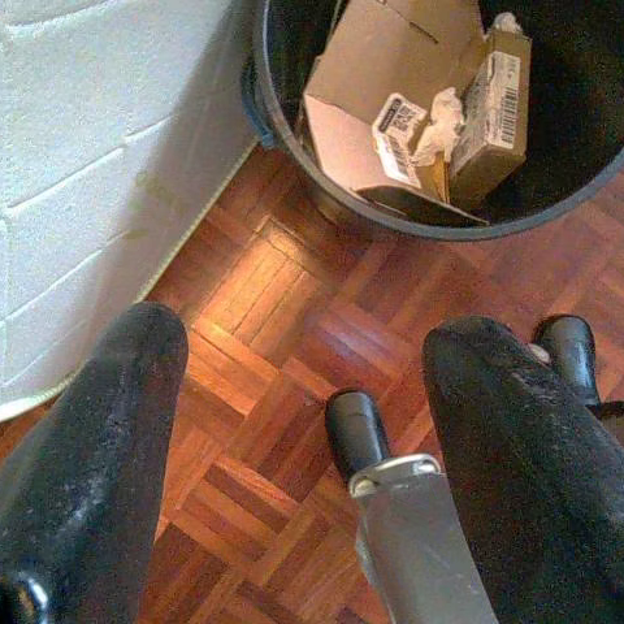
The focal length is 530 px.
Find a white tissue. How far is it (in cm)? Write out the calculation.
Position in the image: (440, 137)
Endpoints: (429, 166), (455, 92)
Size in pixels = √((455 - 429)² + (166 - 92)²) = 78 px
True size ≈ 7.3 cm
Distance from the camera = focal length × true size / size in pixels = 530 × 7.3 / 78 = 49.6 cm
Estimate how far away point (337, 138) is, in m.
0.474
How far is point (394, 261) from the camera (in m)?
0.668
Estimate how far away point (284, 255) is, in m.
0.680
